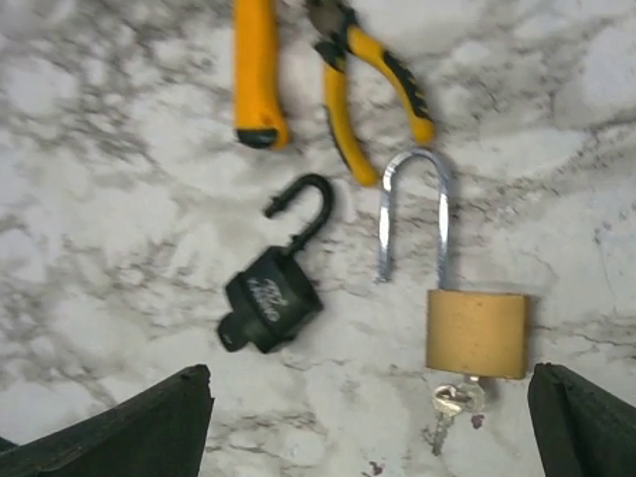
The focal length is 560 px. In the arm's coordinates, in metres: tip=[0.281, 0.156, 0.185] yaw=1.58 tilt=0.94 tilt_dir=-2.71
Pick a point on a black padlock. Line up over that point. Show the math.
Black padlock: pixel (274, 300)
Going straight down, the gripper lands at: (542, 329)
Gap right in the picture ≈ -0.162 m
Gap up in the picture ≈ 0.016 m
Picture right, in the arm's axes = (cos(yaw), sin(yaw)) = (cos(1.58), sin(1.58)) = (-0.009, 1.000)
Picture up, in the arm's axes = (-sin(yaw), cos(yaw)) = (-1.000, -0.009)
Move = gap right · picture right + gap up · picture up = -0.162 · (-0.009, 1.000) + 0.016 · (-1.000, -0.009) = (-0.015, -0.162) m
Goal = tip + move = (0.281, 0.156) + (-0.015, -0.162) = (0.266, -0.006) m
Length of the move = √((-0.015)² + (-0.162)²) = 0.163 m
Lined up to begin with (within 0.02 m)? 0.163 ≥ 0.02, so no
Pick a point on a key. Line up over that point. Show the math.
Key: pixel (453, 399)
Going straight down, the gripper lands at: (542, 329)
Gap right in the picture ≈ -0.052 m
Gap up in the picture ≈ -0.043 m
Picture right, in the arm's axes = (cos(yaw), sin(yaw)) = (cos(1.58), sin(1.58)) = (-0.009, 1.000)
Picture up, in the arm's axes = (-sin(yaw), cos(yaw)) = (-1.000, -0.009)
Move = gap right · picture right + gap up · picture up = -0.052 · (-0.009, 1.000) + (-0.043) · (-1.000, -0.009) = (0.043, -0.052) m
Goal = tip + move = (0.281, 0.156) + (0.043, -0.052) = (0.324, 0.104) m
Length of the move = √(0.043² + (-0.052)²) = 0.067 m
Lined up to begin with (within 0.02 m)? 0.067 ≥ 0.02, so no
